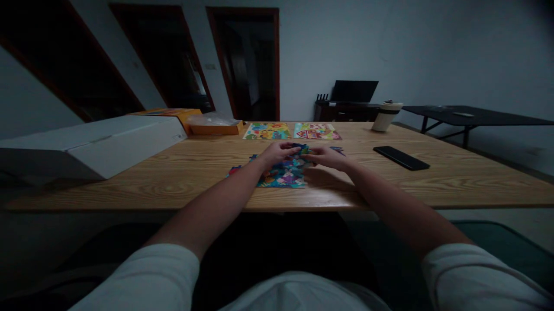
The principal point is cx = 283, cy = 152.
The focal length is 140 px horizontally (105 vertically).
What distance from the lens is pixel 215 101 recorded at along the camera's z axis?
94.56 inches

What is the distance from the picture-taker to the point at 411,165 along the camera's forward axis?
0.462 metres

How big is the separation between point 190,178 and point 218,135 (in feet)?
1.236

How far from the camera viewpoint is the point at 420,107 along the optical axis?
154.7 centimetres

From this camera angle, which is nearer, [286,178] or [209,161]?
[286,178]

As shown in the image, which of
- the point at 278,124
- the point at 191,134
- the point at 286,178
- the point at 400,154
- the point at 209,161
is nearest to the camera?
the point at 286,178

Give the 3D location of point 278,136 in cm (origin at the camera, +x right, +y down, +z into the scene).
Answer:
(-2.6, -10.6, 67.3)

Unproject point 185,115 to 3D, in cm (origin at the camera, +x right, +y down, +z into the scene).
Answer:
(-47.2, -23.8, 65.9)

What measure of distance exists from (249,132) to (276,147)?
413 millimetres

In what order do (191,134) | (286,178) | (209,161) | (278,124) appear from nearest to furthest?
(286,178)
(209,161)
(191,134)
(278,124)

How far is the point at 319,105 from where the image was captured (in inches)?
101.53

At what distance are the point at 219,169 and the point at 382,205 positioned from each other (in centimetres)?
43.6

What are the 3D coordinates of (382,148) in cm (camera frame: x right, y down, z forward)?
(40.4, -2.2, 56.2)

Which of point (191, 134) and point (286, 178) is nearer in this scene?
point (286, 178)

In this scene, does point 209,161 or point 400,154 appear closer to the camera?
point 209,161

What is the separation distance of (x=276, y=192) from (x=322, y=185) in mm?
124

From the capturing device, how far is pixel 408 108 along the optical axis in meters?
1.481

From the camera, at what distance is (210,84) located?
2.283 m

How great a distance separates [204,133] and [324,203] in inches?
27.31

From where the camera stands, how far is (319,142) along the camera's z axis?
0.602 metres

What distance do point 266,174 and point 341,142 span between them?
413 millimetres

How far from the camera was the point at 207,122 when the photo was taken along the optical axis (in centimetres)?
60.5

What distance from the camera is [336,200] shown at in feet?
1.043
